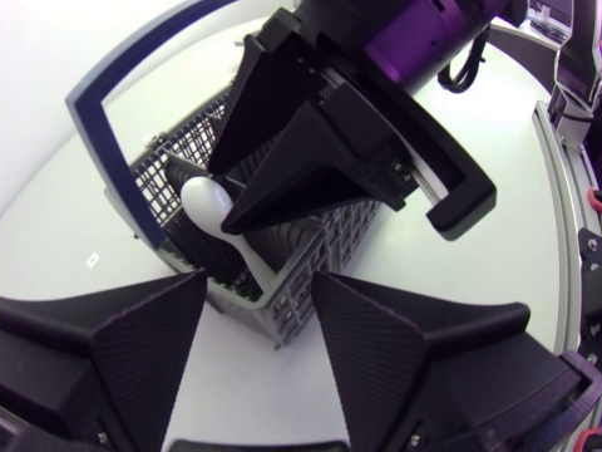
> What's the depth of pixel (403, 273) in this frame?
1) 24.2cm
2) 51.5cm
1
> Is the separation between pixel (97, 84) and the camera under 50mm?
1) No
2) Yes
1
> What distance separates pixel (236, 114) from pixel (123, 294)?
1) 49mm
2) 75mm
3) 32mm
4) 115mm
4
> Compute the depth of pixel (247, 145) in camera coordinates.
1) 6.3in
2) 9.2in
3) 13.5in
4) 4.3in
1
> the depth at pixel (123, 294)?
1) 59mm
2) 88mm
1
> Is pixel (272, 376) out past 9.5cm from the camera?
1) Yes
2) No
1
